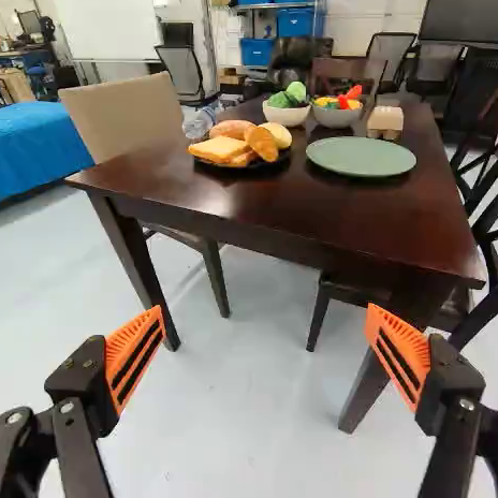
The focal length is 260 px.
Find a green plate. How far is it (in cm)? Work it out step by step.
Pixel: (360, 157)
Opposite edges: (308, 156), (414, 156)
Span in the image = 414 - 308 = 106 px
Physical span ≈ 25.5 cm
Distance = focal length · physical span / span in the image = 260 · 25.5 / 106 = 62.5 cm
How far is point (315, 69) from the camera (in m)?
1.362
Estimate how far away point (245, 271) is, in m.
1.304
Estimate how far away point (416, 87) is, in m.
2.949
